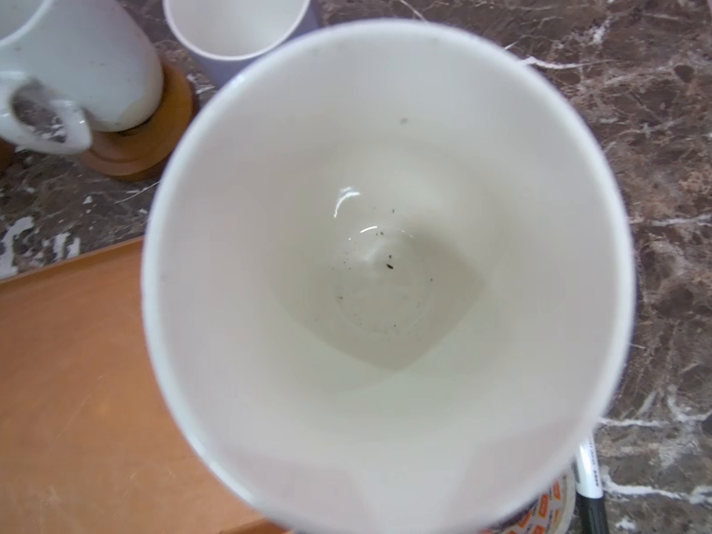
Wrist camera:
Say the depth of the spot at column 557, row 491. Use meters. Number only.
0.188
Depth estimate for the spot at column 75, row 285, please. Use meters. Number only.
0.260
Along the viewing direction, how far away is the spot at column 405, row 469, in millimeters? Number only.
61
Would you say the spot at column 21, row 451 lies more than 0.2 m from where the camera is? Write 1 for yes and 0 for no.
1
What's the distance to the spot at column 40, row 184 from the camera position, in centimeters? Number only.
28.2
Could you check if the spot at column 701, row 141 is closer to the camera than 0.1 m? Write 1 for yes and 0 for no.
0
